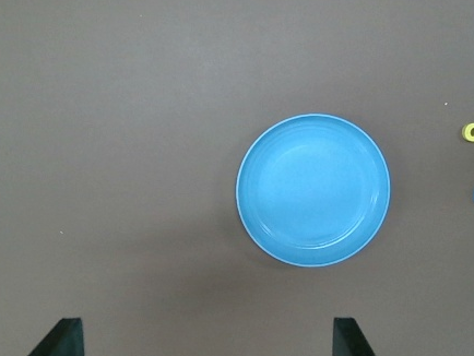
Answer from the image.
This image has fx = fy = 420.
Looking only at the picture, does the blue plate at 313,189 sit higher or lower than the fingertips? Higher
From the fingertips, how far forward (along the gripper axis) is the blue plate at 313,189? 39.4 centimetres
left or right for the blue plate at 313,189 Right
